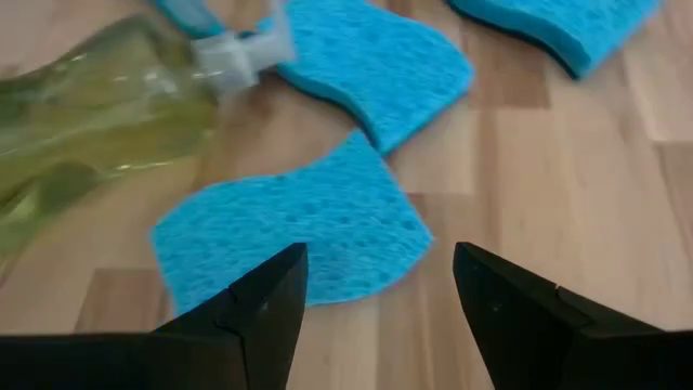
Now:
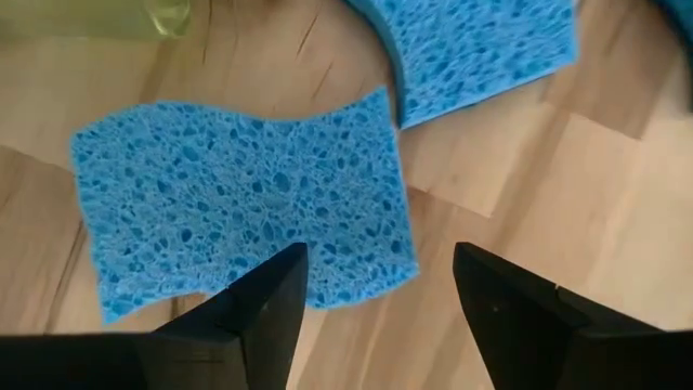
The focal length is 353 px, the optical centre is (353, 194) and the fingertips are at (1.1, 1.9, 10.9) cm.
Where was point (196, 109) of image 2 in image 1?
[235, 183]
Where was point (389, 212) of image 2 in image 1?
[394, 203]
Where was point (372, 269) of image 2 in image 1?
[398, 248]
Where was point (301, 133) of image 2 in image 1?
[312, 173]
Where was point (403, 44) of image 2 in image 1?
[360, 101]
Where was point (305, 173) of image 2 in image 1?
[324, 197]
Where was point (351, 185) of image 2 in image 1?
[360, 194]
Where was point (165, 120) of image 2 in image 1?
[214, 197]
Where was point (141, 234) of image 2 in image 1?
[213, 283]
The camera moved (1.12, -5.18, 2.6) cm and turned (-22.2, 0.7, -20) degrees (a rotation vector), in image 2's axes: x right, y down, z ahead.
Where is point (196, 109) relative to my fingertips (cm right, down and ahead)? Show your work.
Match in image 1: (235, 183)
Lens distortion: small
With the camera's turn undone = (235, 183) rotated by (22.2, -0.7, 20) degrees = (254, -8)
Disparity in y = -8 − 109 = -117 px
Pixels from centre = -8 − 194 = -202 px
Depth = (focal length × move down − pixels from centre × move ahead) / disparity = (353 × (-5.18) − (-202) × 2.6) / (-117) = (-1828.54 − (-525.2)) / (-117) = -1303.34 / (-117) = 11.1 cm
Right of the camera = (x − centre x) × depth / focal length = (196 − 353) × 11.1 / 353 = -4.9 cm
Down from the camera = (y − centre y) × depth / focal length = (109 − 194) × 11.1 / 353 = -2.7 cm
From the fingertips = (right, down, depth) − fingertips = (-4.9, -2.7, 11.1) − (1.1, 1.9, 10.9) = (-6.0, -4.6, 0.2) cm
If I closed now, would that point be between the fingertips? no
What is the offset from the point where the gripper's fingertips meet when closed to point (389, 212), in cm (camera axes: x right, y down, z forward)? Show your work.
Match in image 1: (394, 203)
Lens distortion: small
With the camera's turn undone = (394, 203) rotated by (22.2, -0.7, 20) degrees = (411, 78)
Disparity in y = 78 − 212 = -134 px
Pixels from centre = 78 − 194 = -116 px
Depth = (focal length × move down − pixels from centre × move ahead) / disparity = (353 × (-5.18) − (-116) × 2.6) / (-134) = (-1828.54 − (-301.6)) / (-134) = -1526.94 / (-134) = 11.4 cm
Right of the camera = (x − centre x) × depth / focal length = (389 − 353) × 11.4 / 353 = 1.2 cm
Down from the camera = (y − centre y) × depth / focal length = (212 − 194) × 11.4 / 353 = 0.6 cm
From the fingertips = (right, down, depth) − fingertips = (1.2, 0.6, 11.4) − (1.1, 1.9, 10.9) = (0.1, -1.3, 0.5) cm
If I closed now, would that point be between the fingertips? maybe
